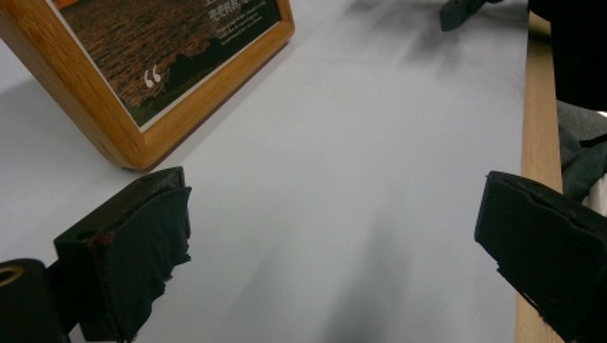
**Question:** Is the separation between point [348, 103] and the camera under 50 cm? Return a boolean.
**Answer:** true

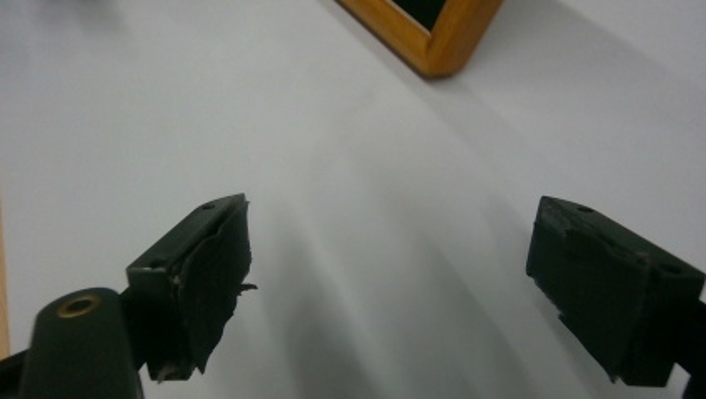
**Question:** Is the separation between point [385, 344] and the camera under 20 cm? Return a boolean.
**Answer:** true

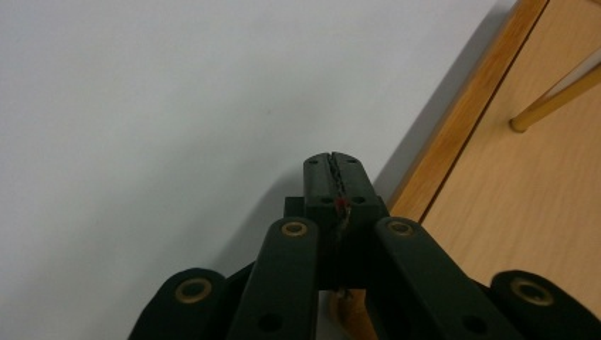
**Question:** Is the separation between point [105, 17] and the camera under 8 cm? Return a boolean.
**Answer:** false

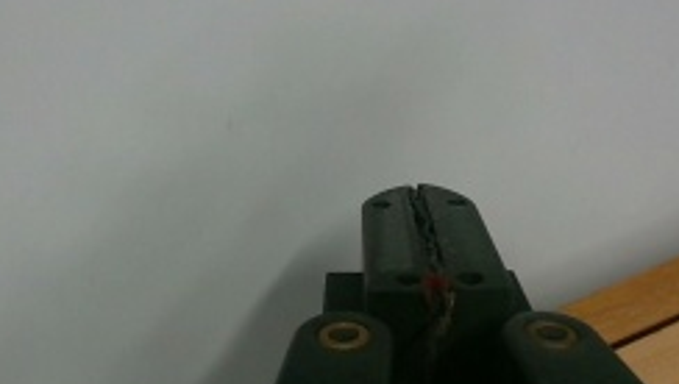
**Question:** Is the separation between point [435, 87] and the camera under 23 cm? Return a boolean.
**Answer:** true

